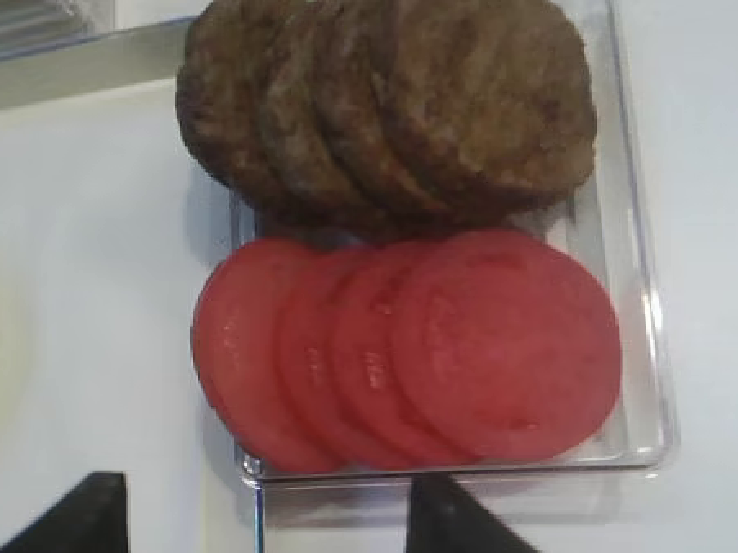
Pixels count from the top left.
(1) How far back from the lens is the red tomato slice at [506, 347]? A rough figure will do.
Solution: Estimated at 27 centimetres.
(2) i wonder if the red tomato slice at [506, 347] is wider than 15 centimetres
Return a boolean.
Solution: false
